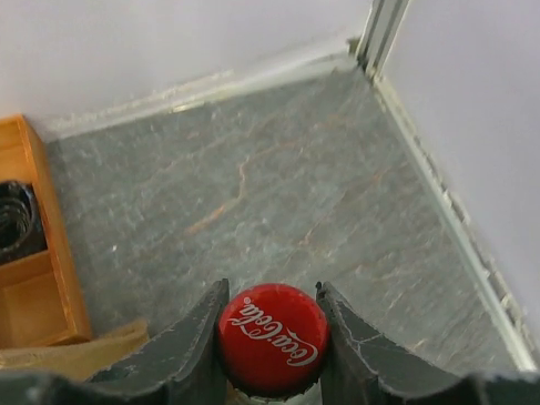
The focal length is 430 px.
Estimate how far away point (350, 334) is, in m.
0.10
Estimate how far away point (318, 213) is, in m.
0.51
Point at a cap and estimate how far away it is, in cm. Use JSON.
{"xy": [274, 331], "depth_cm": 10.5}
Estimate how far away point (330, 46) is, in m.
0.59
